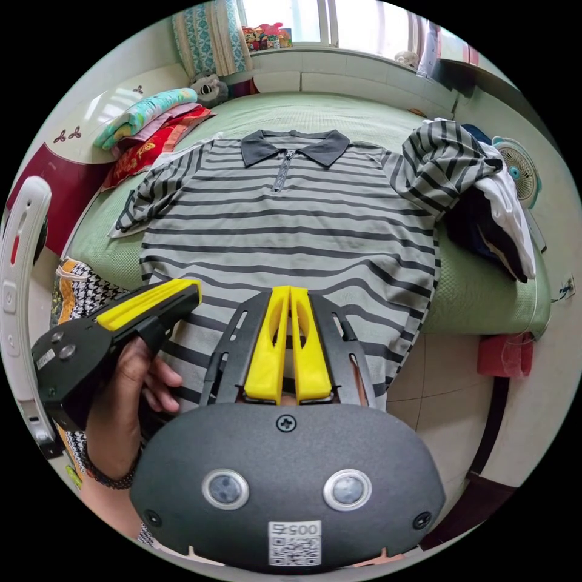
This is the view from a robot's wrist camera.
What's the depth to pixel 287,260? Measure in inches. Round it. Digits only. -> 9
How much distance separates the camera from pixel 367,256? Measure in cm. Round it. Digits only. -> 22
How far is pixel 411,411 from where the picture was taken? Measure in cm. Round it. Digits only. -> 54
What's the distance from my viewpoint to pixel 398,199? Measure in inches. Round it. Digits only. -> 10
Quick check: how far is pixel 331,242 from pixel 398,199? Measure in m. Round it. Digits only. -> 0.17
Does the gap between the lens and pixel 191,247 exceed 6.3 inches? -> yes
